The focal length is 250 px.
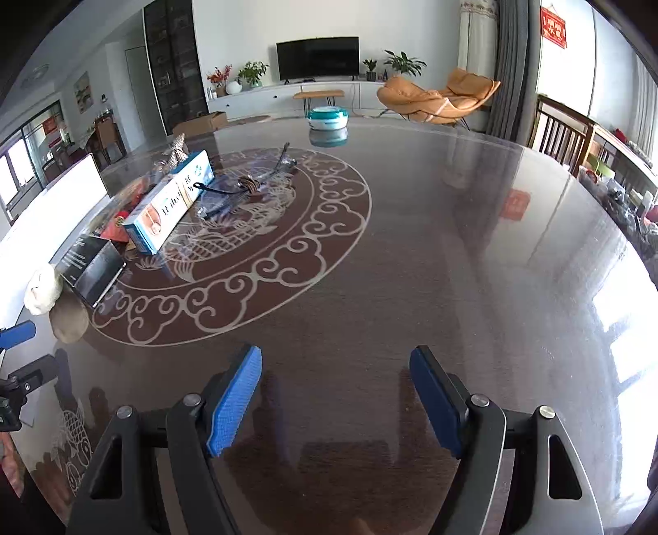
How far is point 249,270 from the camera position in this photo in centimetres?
17.7

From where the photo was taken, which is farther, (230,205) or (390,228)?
(230,205)

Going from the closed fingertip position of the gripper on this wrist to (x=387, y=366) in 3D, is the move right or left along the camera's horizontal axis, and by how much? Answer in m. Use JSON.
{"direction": "right", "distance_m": 0.028}

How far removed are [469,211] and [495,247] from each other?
54 millimetres

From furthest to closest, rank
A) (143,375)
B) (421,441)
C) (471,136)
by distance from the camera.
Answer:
1. (471,136)
2. (143,375)
3. (421,441)

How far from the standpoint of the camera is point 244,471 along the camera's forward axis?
93mm

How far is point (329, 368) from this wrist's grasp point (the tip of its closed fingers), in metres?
0.009

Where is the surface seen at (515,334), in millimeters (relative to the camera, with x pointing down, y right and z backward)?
(34, 120, -133)

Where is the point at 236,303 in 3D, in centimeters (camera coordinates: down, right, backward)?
(1.3, -6.4, -15.9)

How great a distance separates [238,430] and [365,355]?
79mm

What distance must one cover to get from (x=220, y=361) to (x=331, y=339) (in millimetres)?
67

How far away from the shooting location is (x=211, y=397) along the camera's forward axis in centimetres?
7.4

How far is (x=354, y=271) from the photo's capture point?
17.3cm

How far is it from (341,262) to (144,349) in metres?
0.155

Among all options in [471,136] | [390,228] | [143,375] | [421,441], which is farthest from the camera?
[471,136]

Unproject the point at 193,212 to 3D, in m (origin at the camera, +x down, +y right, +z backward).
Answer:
(-0.077, -0.152, -0.238)

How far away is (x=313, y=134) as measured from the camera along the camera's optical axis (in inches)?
14.94

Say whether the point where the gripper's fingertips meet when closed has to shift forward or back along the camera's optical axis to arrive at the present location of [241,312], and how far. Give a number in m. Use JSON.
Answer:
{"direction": "forward", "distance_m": 0.025}

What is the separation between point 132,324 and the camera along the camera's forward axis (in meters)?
0.149

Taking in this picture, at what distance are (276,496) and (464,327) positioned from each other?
0.141m

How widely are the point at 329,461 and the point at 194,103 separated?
3.567 m

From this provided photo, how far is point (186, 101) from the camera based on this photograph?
7.086 ft

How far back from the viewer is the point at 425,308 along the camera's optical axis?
0.151 meters

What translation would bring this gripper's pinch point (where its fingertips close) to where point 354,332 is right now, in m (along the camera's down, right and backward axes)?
(-0.008, 0.011, -0.014)

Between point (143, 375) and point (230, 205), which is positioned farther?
point (230, 205)

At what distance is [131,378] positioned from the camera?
0.396ft

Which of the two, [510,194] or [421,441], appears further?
[510,194]
